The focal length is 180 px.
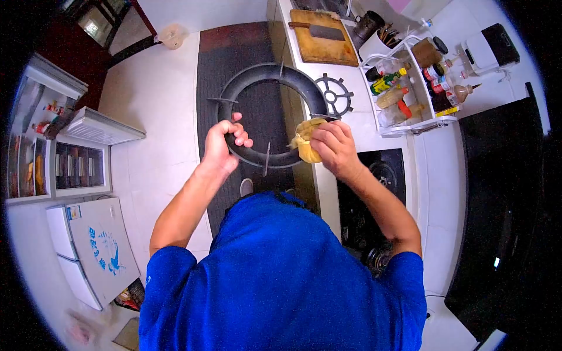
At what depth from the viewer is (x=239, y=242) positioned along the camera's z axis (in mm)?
297

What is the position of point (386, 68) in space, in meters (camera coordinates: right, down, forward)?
(0.506, -0.512, 0.634)

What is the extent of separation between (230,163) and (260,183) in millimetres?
1083

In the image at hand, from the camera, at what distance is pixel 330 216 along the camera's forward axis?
757mm

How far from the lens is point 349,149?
341mm

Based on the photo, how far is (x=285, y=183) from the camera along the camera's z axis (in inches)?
51.71

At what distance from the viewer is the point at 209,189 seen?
32.6cm

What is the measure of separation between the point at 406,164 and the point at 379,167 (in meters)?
0.220

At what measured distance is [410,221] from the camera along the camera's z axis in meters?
0.321

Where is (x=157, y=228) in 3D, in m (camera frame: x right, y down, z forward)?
(-0.255, 0.110, 0.300)

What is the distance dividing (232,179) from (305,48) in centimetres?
108.2

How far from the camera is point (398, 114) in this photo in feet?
2.151

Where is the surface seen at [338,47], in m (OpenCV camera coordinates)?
(0.305, -0.666, 0.724)

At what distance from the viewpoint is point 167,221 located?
29.6cm

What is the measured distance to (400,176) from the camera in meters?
0.815
